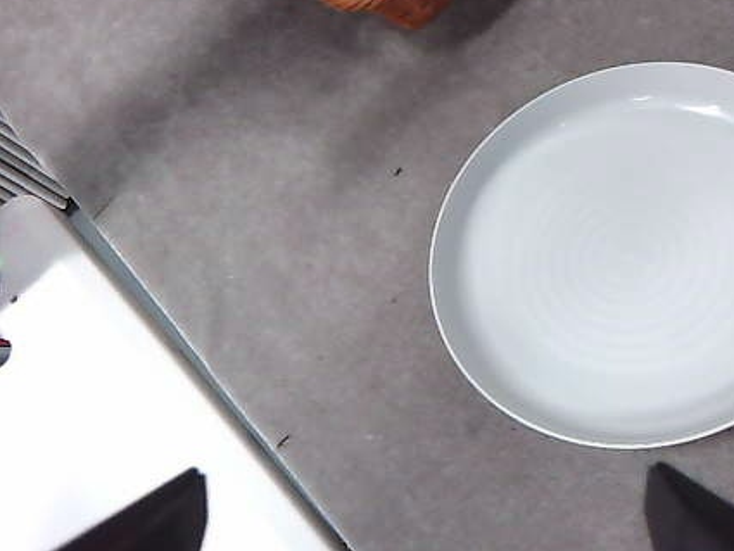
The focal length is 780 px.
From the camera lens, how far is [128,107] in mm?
557

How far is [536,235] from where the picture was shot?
1.231 feet

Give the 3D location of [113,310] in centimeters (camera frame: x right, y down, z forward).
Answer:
(-15.4, 2.1, 48.8)

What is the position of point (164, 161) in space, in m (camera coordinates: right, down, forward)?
(-0.130, -0.074, 0.520)

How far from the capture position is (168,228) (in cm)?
49.4

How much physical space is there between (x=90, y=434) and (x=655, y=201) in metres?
0.333

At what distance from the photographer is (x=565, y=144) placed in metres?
0.387

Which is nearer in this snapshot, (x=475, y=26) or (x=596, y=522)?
(x=596, y=522)

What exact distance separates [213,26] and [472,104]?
0.217 meters

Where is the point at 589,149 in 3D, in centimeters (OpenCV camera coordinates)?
(11.0, -6.2, 38.0)

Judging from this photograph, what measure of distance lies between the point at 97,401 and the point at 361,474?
18.0cm

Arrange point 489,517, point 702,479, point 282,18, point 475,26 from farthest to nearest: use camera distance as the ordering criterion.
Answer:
point 282,18 > point 475,26 > point 489,517 > point 702,479

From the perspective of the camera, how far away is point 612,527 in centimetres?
31.2

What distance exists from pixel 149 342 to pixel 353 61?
20.8 cm

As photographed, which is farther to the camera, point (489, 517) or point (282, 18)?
point (282, 18)

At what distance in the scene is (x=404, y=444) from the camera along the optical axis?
368mm

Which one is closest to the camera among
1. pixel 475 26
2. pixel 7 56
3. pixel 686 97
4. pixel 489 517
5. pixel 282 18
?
pixel 489 517

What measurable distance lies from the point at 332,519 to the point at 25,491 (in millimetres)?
202

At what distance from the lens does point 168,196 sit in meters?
0.506

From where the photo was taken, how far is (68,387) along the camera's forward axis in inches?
18.88

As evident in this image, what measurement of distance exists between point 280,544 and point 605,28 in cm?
31.1

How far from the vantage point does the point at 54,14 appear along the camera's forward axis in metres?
0.642

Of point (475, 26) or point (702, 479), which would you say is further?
point (475, 26)
